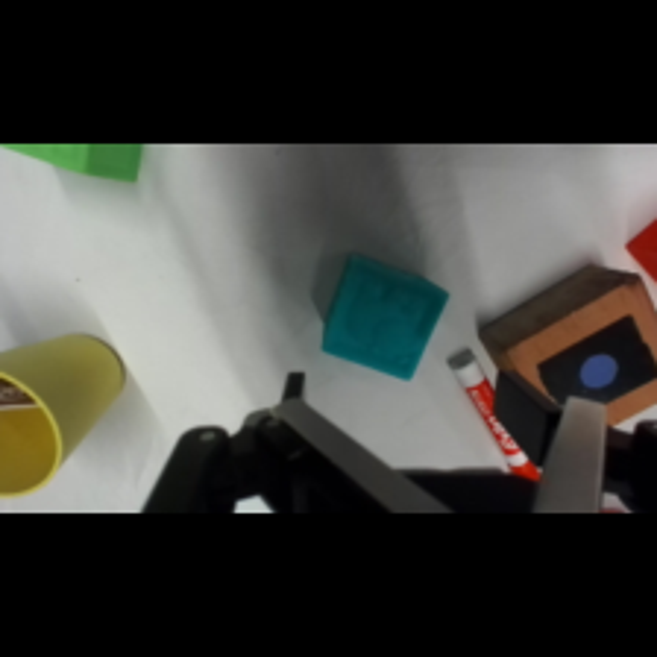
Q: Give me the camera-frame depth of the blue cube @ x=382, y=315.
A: 19.8 centimeters.
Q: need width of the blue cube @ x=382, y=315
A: 6.0 centimeters.
